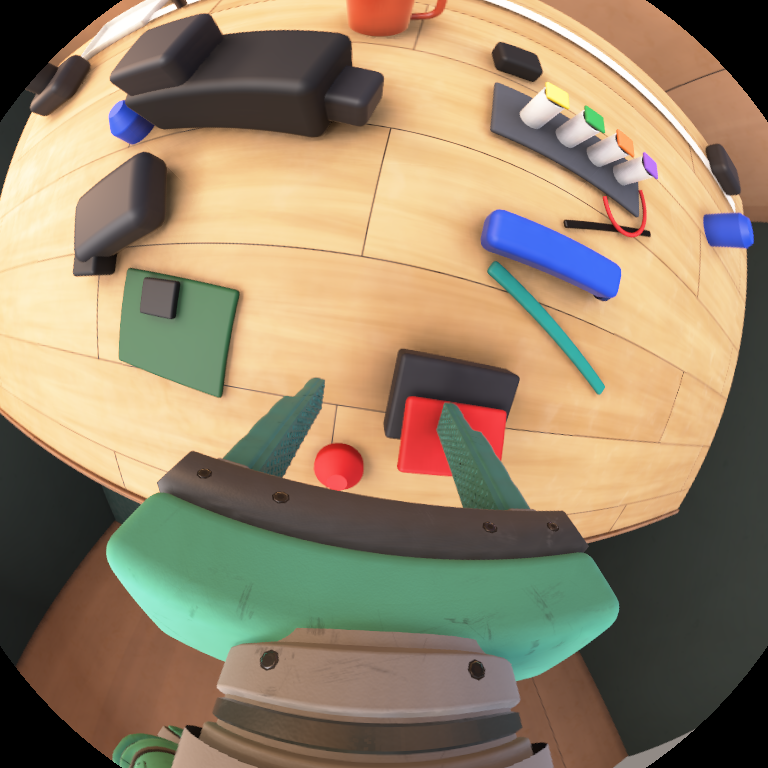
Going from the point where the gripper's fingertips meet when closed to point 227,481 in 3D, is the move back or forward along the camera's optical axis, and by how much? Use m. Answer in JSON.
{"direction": "back", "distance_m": 0.142}

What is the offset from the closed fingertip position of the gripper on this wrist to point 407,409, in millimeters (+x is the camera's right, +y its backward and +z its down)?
(19, -6, 3)

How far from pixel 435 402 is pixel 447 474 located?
58 millimetres

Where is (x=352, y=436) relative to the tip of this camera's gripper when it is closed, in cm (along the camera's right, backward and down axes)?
(-3.1, -7.1, 3.7)

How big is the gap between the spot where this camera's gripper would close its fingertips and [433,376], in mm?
48

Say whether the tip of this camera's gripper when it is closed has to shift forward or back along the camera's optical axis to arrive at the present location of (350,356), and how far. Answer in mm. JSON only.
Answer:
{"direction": "forward", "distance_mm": 46}

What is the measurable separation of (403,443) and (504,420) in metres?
0.090

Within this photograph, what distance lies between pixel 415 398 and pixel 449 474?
67 millimetres

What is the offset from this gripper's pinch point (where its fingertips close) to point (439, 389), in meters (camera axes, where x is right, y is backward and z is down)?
(0.046, -0.017, -0.012)

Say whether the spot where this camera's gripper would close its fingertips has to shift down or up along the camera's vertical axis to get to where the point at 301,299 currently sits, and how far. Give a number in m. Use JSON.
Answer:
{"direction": "up", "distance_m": 0.091}

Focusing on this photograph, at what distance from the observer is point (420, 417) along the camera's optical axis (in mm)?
213

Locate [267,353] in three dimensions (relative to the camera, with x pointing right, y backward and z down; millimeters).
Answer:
(-110, -247, -29)

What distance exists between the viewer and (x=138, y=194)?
14.1 centimetres

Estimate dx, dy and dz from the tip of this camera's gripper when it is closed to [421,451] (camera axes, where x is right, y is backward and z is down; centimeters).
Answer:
(3.0, -0.1, 3.6)

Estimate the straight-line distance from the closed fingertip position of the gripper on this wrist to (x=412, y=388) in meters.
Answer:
0.031

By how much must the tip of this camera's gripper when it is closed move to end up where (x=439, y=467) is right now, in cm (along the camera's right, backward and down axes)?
(4.4, -0.2, 4.9)

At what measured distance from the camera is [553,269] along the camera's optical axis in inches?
7.98

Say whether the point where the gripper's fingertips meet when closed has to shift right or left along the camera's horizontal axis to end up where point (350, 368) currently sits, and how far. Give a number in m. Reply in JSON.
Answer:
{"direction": "left", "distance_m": 0.030}

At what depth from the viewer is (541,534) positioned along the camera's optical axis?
0.067 metres

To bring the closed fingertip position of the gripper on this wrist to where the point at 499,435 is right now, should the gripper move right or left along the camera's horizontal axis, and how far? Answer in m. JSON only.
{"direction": "right", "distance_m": 0.099}
